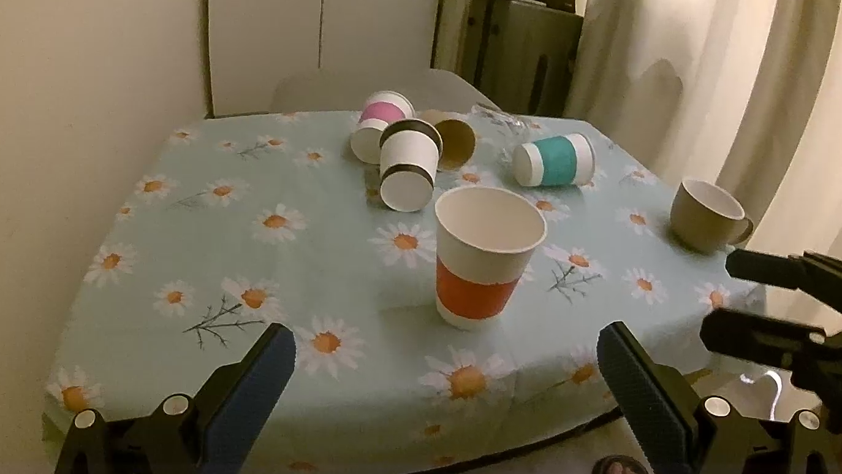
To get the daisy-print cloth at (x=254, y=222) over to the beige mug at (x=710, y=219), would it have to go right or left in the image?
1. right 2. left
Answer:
1
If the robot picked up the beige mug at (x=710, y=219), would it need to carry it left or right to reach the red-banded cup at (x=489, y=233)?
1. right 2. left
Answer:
2
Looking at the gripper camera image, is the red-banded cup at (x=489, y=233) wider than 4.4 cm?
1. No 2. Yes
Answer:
2
